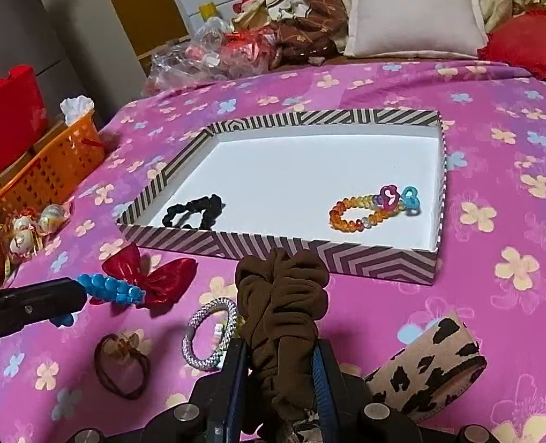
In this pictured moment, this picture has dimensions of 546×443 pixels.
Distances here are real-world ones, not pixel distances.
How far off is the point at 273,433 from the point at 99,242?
0.388m

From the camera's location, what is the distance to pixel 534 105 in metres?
0.379

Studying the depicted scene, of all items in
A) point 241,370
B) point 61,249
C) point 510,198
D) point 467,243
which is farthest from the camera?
point 61,249

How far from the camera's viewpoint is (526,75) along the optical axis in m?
0.463

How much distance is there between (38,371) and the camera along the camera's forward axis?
0.851 feet

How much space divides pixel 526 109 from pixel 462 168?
23.2 centimetres

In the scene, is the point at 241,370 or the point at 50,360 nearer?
the point at 241,370

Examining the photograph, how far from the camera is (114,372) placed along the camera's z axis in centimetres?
23.6

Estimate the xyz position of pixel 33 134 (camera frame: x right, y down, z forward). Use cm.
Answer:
(-48.6, -19.9, 53.3)

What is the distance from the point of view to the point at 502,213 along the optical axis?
0.247 metres

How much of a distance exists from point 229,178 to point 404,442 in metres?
0.376

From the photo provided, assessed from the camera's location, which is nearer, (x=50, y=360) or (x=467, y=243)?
(x=467, y=243)

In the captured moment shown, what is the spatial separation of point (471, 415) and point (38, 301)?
0.830 ft

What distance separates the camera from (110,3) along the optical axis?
1.197 m

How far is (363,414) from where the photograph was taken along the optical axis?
7.0cm

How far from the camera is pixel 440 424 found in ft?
0.474

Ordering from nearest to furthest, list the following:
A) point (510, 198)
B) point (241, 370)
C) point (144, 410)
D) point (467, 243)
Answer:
point (241, 370)
point (144, 410)
point (467, 243)
point (510, 198)

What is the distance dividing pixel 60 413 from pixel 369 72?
688mm

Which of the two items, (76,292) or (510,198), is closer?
(76,292)

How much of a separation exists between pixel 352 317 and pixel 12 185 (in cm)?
59.7

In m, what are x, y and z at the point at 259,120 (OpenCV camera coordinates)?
(-0.019, -0.143, 0.449)

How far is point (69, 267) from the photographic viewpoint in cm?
38.7

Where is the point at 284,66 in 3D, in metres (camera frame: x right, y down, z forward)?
(0.033, -0.476, 0.928)
